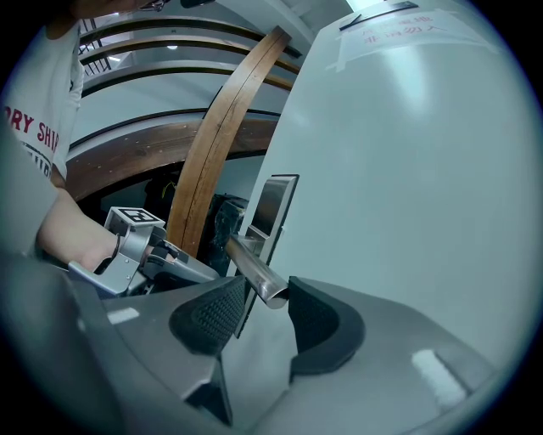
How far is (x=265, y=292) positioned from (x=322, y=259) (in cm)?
7.1

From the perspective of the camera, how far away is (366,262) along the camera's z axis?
99 millimetres

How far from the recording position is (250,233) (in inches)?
8.58

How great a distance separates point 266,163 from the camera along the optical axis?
273mm

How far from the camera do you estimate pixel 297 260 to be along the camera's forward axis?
6.17 inches

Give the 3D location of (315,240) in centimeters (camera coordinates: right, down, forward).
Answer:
(5.2, 2.8, 14.6)

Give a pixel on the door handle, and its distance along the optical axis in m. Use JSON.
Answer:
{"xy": [254, 268], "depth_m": 0.119}

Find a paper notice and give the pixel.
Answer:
(394,25)

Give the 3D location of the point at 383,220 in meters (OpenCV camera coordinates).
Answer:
(0.102, 0.004, 0.095)

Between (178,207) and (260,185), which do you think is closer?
(260,185)

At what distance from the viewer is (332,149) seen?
153 mm

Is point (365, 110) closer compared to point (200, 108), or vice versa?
point (365, 110)

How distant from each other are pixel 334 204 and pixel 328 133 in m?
0.112

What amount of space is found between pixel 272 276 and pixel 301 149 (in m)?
0.197

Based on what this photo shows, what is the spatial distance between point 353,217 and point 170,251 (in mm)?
230

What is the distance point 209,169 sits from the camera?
49.0 centimetres

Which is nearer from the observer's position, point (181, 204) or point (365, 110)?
point (365, 110)

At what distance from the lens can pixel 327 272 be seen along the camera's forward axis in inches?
4.88

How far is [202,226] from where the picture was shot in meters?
0.529
